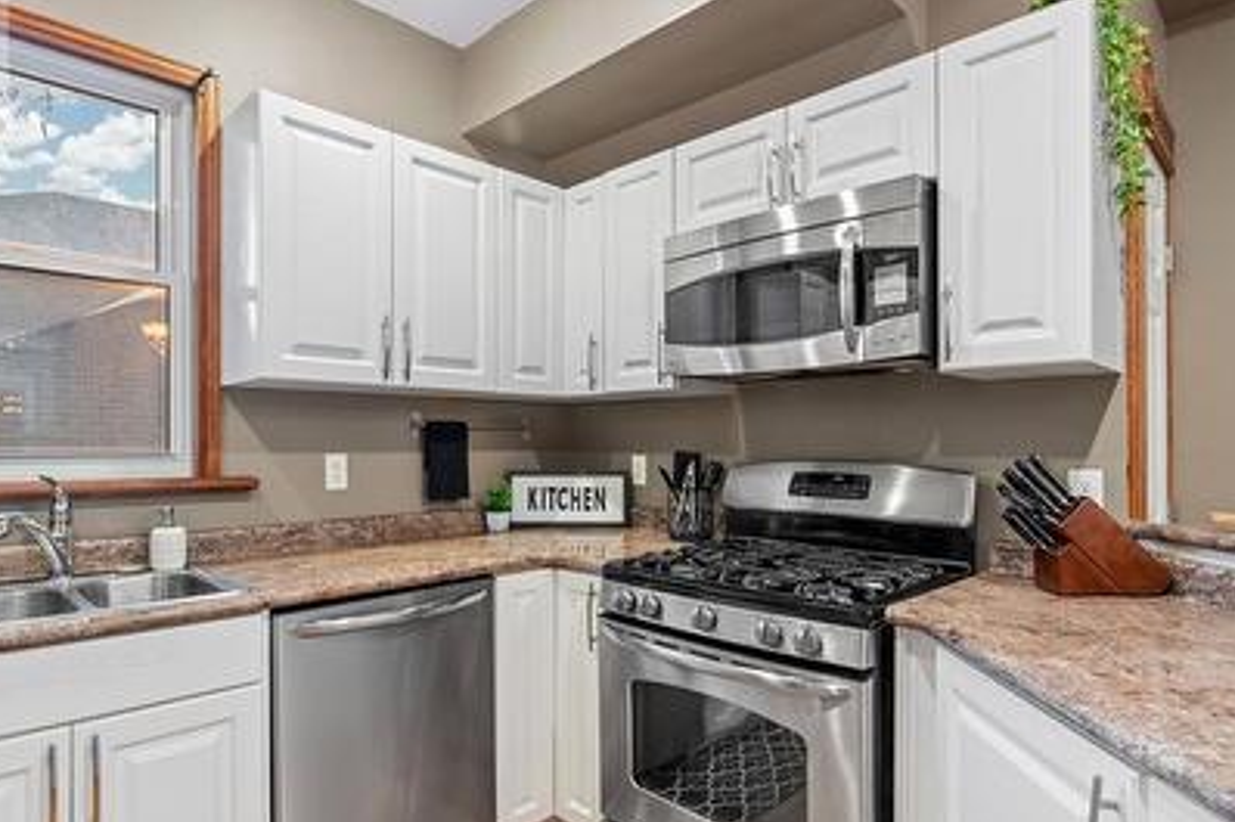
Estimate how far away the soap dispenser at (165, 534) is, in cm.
196.1
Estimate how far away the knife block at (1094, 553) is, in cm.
154.2
